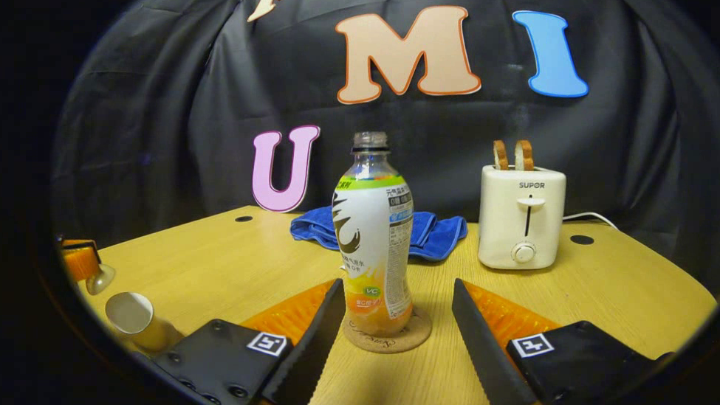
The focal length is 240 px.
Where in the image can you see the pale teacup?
[130, 316]

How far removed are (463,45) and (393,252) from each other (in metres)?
0.52

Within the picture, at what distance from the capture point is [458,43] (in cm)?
37.3

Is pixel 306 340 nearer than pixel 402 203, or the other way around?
pixel 306 340

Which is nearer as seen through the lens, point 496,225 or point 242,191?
point 496,225

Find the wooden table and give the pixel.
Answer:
[596,282]

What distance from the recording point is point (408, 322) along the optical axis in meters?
0.20

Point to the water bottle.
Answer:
(373, 246)

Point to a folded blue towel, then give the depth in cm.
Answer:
(433, 227), 44.4 cm

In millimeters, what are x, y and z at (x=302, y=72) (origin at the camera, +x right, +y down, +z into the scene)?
(-188, -416, 576)

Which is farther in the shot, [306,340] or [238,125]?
[238,125]

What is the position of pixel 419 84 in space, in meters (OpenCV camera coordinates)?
(0.120, -0.295, 0.447)

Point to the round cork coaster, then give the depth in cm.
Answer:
[387,344], 17.7 cm

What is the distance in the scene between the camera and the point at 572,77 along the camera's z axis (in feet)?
0.91

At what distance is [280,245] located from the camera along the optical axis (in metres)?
0.44

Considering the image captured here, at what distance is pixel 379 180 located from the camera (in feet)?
0.50

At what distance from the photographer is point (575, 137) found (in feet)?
1.06

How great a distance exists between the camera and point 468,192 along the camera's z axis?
1.562 feet

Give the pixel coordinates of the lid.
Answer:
[102,277]

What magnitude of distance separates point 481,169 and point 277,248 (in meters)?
0.45

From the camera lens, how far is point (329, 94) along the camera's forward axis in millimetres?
557

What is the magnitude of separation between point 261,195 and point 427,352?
71.1cm

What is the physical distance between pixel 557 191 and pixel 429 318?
226mm
